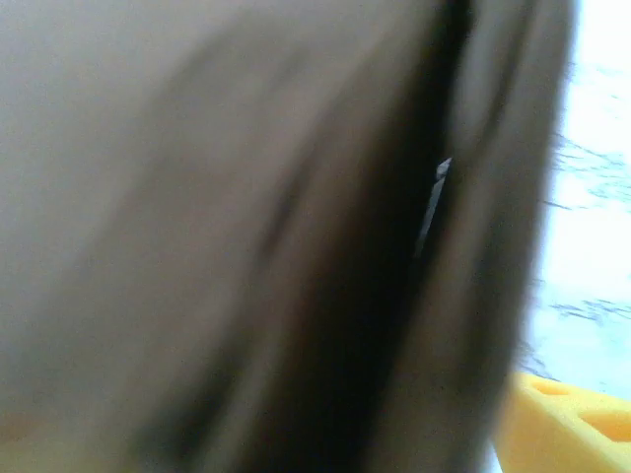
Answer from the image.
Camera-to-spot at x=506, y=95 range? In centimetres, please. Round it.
20

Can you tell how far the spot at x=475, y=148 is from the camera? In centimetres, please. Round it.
19

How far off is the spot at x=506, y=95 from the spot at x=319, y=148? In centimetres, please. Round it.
10

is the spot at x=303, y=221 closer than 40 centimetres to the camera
yes

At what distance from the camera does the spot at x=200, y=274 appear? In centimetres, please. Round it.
18

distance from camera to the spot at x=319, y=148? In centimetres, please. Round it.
20

